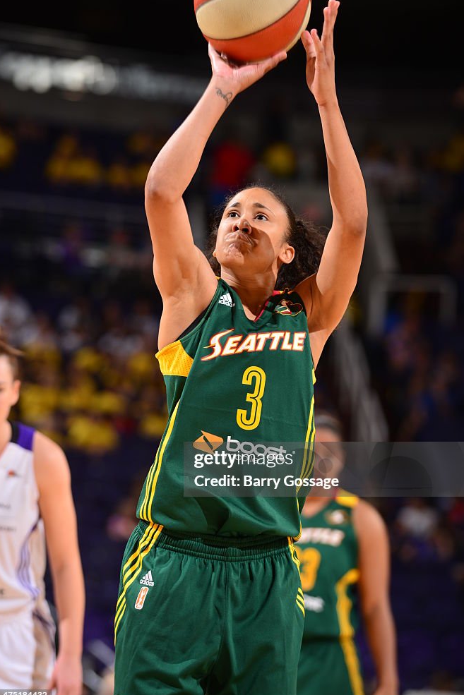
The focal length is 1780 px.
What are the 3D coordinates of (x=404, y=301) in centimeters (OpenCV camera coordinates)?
(240, -64, 2475)

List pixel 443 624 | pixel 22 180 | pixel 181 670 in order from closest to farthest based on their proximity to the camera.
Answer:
pixel 181 670
pixel 443 624
pixel 22 180

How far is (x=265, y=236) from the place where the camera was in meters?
5.33

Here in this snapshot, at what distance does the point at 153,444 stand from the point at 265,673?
46.1 feet

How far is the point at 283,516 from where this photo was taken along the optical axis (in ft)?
16.3

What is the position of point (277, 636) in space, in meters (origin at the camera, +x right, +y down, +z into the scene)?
(0.12, 0.77, 4.75)

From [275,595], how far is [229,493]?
12.0 inches

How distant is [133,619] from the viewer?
477 cm

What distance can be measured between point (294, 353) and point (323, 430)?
3.39 metres

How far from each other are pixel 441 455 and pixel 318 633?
1018 cm

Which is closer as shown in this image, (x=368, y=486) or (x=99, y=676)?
(x=99, y=676)

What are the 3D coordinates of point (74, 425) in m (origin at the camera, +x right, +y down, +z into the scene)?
(-1.68, 0.83, 18.91)

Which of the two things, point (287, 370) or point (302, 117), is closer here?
point (287, 370)

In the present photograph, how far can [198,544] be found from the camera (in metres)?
4.83

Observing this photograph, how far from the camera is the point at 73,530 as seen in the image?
6.71 m

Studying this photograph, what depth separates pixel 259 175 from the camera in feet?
89.6

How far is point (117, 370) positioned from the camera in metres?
21.0

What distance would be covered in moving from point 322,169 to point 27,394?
10370 mm

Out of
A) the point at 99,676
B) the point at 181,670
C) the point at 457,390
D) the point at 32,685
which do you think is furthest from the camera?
the point at 457,390

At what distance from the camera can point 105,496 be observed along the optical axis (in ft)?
56.7

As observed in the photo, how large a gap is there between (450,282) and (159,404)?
6.36m

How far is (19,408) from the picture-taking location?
24.3ft

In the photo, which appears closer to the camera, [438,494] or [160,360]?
[160,360]
